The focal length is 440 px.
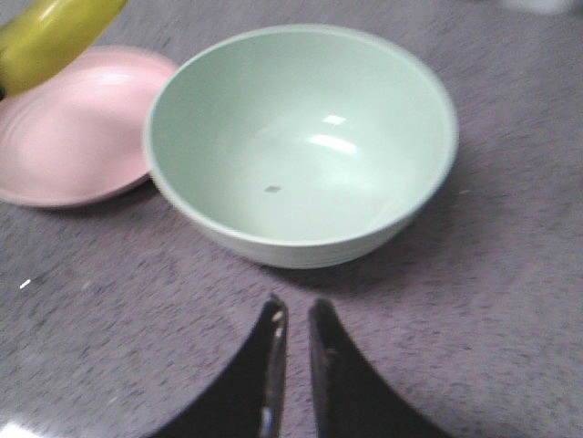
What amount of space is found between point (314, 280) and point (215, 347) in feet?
0.77

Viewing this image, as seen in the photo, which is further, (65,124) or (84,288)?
(65,124)

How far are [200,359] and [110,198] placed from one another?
1.038 ft

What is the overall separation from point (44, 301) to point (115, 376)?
0.08m

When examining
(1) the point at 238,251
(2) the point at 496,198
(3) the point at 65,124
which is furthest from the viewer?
(3) the point at 65,124

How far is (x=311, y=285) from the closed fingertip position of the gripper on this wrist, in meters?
0.20

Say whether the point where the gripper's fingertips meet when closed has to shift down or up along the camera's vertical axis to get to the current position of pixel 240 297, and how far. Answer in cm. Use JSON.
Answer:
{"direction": "down", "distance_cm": 3.0}

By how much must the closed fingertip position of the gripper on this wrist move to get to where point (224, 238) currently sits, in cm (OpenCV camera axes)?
(-3.9, -1.6, 12.7)

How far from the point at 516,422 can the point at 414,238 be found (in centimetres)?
13.2

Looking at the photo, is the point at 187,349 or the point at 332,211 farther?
the point at 332,211

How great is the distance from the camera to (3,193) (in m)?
0.35

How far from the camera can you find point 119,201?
0.37 metres

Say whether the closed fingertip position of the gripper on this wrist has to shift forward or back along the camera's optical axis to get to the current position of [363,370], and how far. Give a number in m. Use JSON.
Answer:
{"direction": "back", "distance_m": 0.029}

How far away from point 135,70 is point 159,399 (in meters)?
0.43

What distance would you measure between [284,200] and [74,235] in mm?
166

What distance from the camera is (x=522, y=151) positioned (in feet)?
1.25

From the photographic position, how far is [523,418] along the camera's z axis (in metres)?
0.27

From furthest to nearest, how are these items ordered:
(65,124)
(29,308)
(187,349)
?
(65,124), (29,308), (187,349)

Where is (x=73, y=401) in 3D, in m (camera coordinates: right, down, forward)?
(-0.138, 0.119, 0.280)

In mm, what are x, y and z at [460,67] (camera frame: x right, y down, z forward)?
(165, -142, 448)

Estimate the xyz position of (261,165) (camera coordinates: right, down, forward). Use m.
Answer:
(-0.027, -0.036, 0.368)

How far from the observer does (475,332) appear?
0.968ft

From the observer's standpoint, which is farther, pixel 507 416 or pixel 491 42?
pixel 491 42

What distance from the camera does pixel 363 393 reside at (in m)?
0.08

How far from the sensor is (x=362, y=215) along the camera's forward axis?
33.9 cm

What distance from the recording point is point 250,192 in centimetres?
35.6

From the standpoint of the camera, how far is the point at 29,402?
0.920ft
